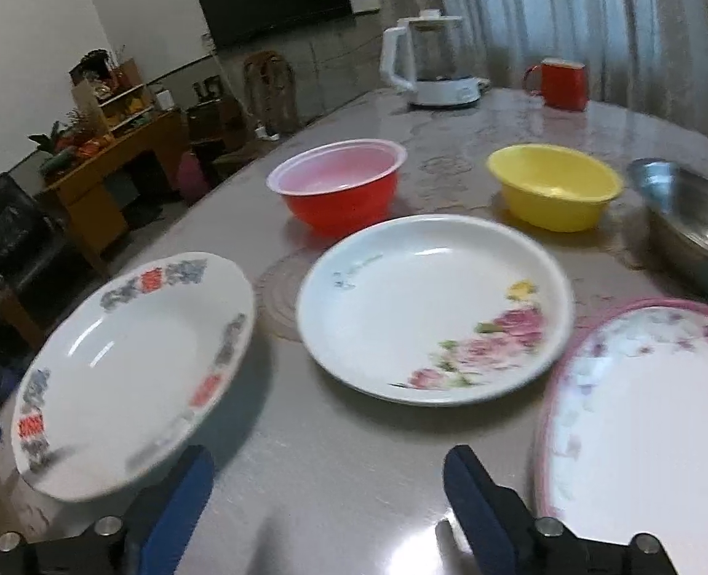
Can you estimate how far point (446, 439) is from point (208, 516), in inches? -> 4.8 in
i need the depth for point (569, 277)
[inches] -> 9.2 in
How far away from the viewer does point (48, 98) sit, in inches? -> 76.5 in
How far off is point (448, 245) from whoever took this picture, in inches? -> 10.2 in
Say the depth of point (208, 516). [inches] -> 5.9 in
What depth does the camera see point (446, 439) at, in inches? -> 6.4 in
